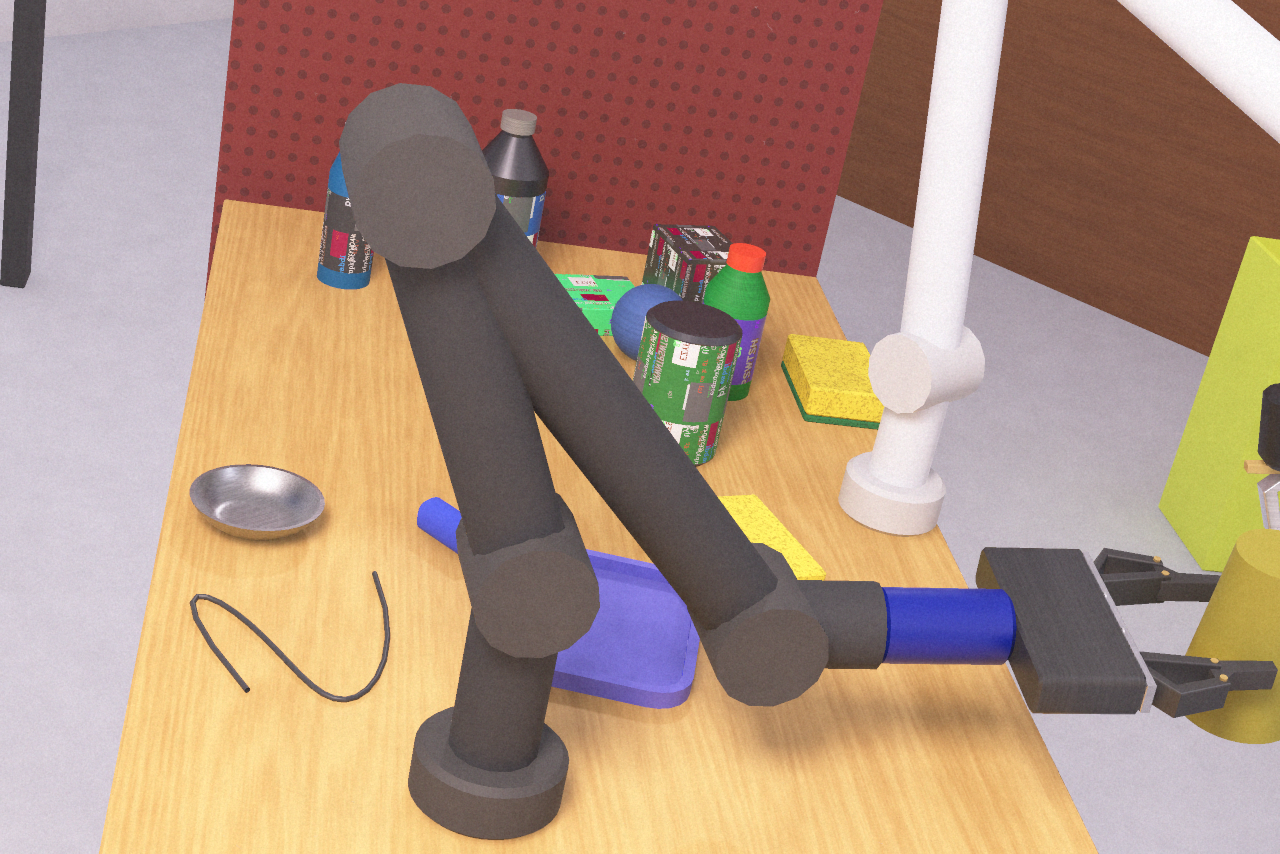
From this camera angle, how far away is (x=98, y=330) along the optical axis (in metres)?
3.595

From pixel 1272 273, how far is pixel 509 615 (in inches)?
105.65

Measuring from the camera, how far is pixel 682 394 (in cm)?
149.3

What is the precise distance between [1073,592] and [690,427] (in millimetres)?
406

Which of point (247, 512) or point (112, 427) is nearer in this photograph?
point (247, 512)

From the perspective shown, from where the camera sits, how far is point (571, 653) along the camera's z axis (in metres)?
1.262

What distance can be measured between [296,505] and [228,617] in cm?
13.9

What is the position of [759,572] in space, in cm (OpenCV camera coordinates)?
(6.6, 8.0, 110.4)

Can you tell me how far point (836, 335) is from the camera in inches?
71.74

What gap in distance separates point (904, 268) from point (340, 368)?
3.227 m

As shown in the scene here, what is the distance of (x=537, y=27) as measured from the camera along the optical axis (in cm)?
184.2

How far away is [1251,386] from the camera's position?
3.453m

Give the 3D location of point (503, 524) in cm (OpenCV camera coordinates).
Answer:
(-6.9, 4.9, 101.3)

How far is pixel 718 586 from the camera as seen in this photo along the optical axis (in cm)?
108.9

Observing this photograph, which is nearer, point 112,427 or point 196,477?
point 196,477

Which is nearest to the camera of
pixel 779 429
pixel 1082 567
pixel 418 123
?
pixel 418 123

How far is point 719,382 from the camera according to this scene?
4.917ft
